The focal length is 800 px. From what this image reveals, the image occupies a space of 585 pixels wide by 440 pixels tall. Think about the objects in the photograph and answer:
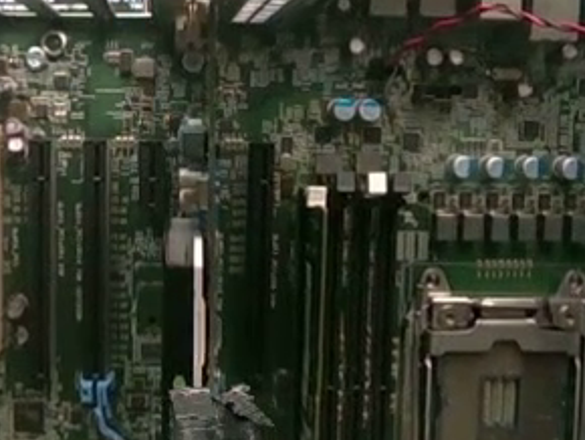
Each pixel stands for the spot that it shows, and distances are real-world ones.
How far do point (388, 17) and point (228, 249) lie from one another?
105 mm

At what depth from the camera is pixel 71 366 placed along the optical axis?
0.982ft

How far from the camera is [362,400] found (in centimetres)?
31.7

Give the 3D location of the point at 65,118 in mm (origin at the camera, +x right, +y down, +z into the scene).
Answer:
(-85, -38, 287)

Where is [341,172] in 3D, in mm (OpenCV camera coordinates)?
(17, -17, 288)

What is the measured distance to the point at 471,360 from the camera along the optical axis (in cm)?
32.2

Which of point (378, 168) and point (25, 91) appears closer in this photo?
point (25, 91)

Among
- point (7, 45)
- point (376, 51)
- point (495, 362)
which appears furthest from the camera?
point (495, 362)

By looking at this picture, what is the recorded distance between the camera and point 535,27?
280 mm

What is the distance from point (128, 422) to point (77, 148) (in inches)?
4.23

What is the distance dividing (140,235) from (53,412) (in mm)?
77

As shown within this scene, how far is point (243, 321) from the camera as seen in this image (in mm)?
306

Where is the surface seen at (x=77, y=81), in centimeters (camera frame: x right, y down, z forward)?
(-8.0, -5.2, 28.7)

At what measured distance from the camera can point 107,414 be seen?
297 mm

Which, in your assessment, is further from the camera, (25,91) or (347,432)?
(347,432)

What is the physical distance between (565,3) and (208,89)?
0.419ft

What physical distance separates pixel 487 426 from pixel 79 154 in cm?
18.9

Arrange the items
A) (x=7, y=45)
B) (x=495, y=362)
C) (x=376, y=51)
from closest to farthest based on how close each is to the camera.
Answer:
1. (x=7, y=45)
2. (x=376, y=51)
3. (x=495, y=362)

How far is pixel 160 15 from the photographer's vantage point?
0.885ft

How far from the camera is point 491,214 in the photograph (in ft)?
1.032

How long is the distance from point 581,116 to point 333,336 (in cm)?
12.7

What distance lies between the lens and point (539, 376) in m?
0.329

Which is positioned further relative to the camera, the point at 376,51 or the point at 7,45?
the point at 376,51
